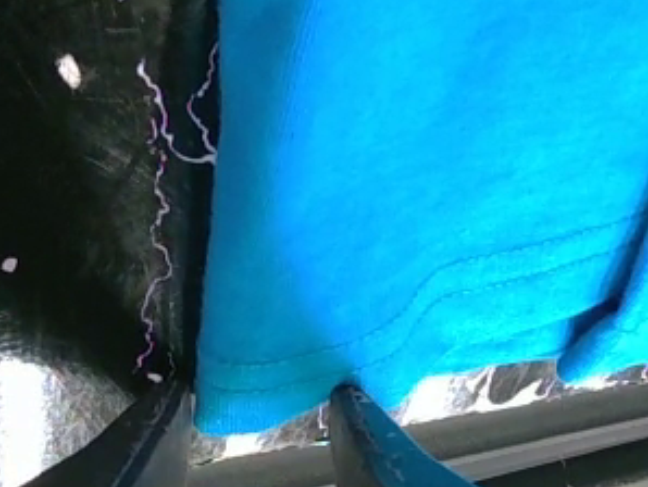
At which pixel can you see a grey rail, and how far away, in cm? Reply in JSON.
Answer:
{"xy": [609, 420], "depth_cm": 23.6}

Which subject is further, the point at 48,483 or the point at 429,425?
the point at 429,425

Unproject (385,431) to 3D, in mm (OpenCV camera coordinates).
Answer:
(9, 26, 118)

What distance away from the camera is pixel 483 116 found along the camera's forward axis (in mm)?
132

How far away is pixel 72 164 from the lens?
0.368 feet

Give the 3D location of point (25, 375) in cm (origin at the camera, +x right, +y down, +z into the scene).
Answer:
(-4.7, 2.1, 12.9)

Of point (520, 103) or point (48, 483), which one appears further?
point (520, 103)

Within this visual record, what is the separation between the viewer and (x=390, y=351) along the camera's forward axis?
5.96 inches

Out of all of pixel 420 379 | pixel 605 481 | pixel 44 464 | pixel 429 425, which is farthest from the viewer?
pixel 605 481

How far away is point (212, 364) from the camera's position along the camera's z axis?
0.135 metres

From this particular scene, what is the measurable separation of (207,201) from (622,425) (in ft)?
0.535

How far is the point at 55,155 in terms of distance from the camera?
11.0 cm

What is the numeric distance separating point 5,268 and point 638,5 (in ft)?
0.336

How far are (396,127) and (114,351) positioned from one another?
57mm

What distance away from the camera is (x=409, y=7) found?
4.43 inches

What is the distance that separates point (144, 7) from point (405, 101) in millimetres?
39

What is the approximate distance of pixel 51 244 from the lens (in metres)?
0.118

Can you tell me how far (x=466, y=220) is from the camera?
14.4 centimetres
